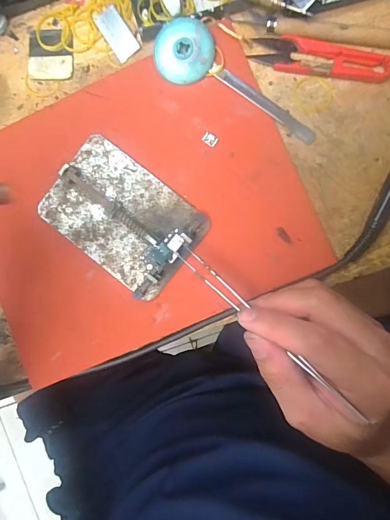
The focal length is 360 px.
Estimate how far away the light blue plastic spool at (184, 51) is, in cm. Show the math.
Endpoints: (184, 17), (184, 85)
Real size: about 5.1 cm
Apparent size = 85 - 17 = 68 px
Depth = focal length * real size / apparent size = 360 * 5.1 / 68 = 27.0 cm
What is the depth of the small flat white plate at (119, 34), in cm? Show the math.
Endpoints: (102, 11), (131, 56)
Real size: about 4.2 cm
Apparent size = sqrt((131 - 102)^2 + (56 - 11)^2) = 54 px
Depth = focal length * real size / apparent size = 360 * 4.2 / 54 = 28.0 cm
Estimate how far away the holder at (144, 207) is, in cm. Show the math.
Endpoints: (59, 170), (179, 265)
Real size: about 11.7 cm
Apparent size = sqrt((179 - 59)^2 + (265 - 170)^2) = 153 px
Depth = focal length * real size / apparent size = 360 * 11.7 / 153 = 27.5 cm
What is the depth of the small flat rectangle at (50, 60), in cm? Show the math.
Endpoints: (50, 29), (50, 80)
Real size: about 4.1 cm
Apparent size = 80 - 29 = 51 px
Depth = focal length * real size / apparent size = 360 * 4.1 / 51 = 28.9 cm
